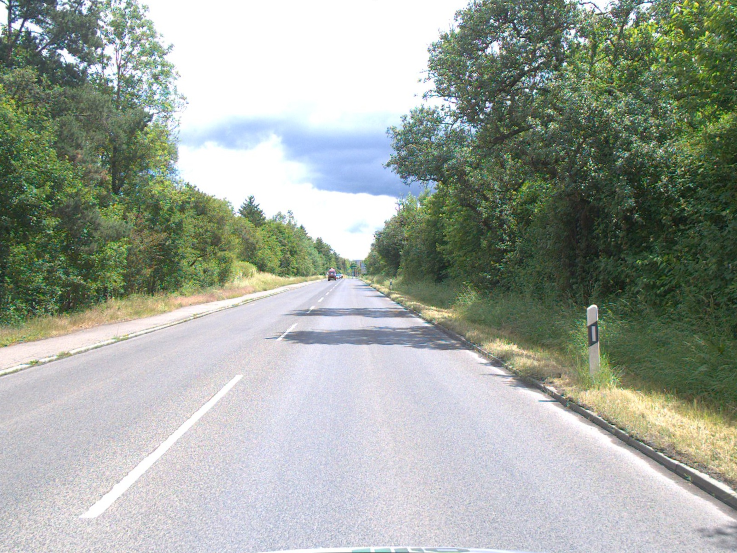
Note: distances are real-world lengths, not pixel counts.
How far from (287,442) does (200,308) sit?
29.7m

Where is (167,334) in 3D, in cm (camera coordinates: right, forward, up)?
(-576, 2136, -157)

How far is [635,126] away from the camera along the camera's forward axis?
15.8 metres

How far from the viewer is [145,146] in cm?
3503

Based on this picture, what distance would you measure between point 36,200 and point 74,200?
21.0 feet

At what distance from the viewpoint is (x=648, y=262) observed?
16.7 m

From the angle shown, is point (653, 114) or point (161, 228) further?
point (161, 228)

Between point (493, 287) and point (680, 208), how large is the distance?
1510cm

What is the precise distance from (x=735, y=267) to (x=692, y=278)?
141 centimetres

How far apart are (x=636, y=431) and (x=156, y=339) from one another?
1484 centimetres

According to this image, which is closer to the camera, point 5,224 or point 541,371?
point 541,371

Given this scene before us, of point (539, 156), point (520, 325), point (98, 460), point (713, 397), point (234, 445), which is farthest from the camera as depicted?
point (520, 325)

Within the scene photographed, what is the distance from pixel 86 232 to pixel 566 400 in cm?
2256

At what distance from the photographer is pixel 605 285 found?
19141mm

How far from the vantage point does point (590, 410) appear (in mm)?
8288

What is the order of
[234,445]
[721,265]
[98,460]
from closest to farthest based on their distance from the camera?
1. [98,460]
2. [234,445]
3. [721,265]

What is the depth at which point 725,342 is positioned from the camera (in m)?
10.6

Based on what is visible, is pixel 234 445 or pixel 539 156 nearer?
pixel 234 445

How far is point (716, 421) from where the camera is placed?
25.3 ft

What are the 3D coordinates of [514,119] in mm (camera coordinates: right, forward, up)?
(3803, 19272, 3891)

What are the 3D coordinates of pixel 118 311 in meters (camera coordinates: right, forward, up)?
(-9.03, 26.88, -1.21)

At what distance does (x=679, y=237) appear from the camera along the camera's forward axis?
51.4ft

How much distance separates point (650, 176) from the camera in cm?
1580
